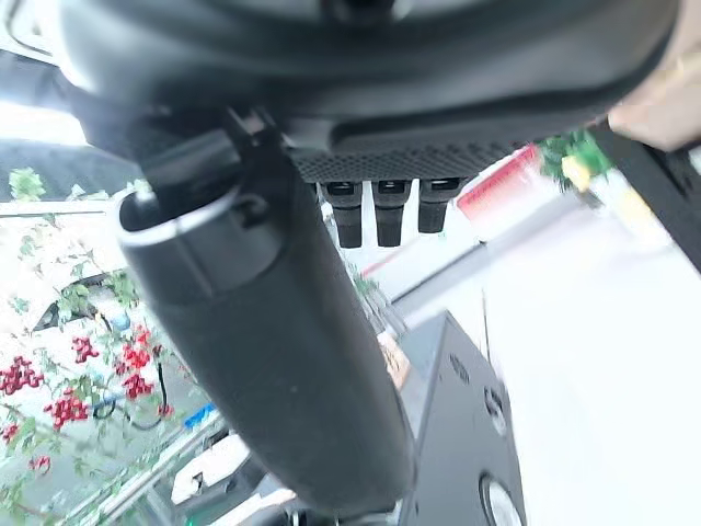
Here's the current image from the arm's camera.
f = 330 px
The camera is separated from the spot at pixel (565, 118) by 5.3 centimetres.
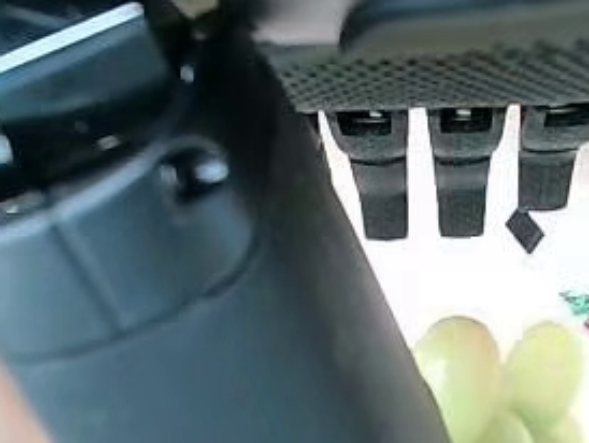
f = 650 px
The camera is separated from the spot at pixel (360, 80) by 7.4 centimetres.
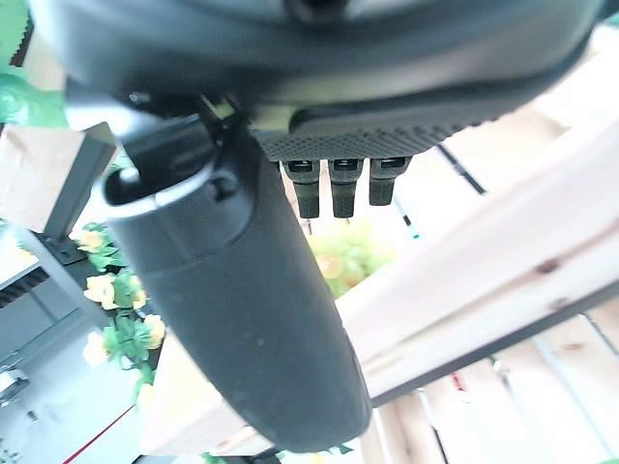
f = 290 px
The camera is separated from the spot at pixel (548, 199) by 8.5 centimetres.
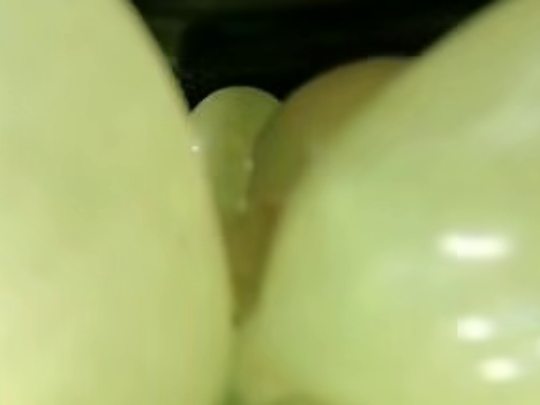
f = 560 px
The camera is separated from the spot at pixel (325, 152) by 6.3 centimetres.
